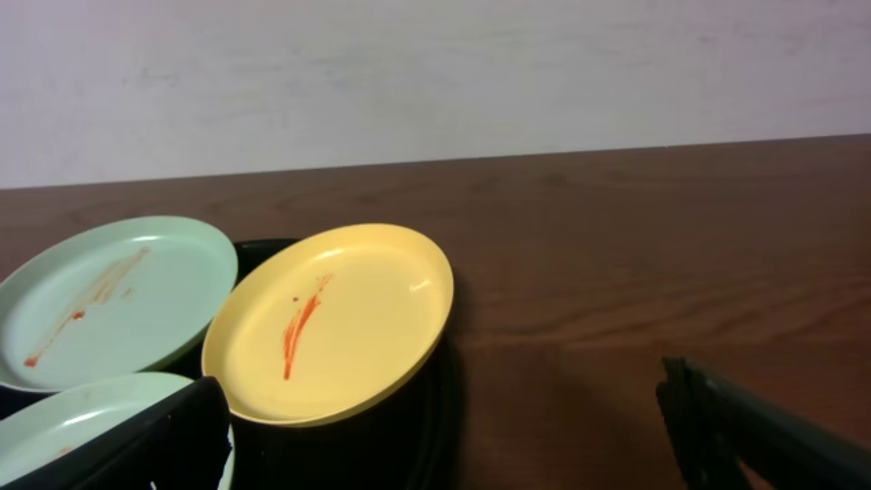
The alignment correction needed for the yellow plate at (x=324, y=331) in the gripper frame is 8.0 cm to the left and 12.3 cm down.
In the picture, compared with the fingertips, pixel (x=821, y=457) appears lower.
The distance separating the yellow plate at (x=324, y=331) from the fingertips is 24.6 cm.
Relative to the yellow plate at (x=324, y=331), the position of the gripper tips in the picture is lower.
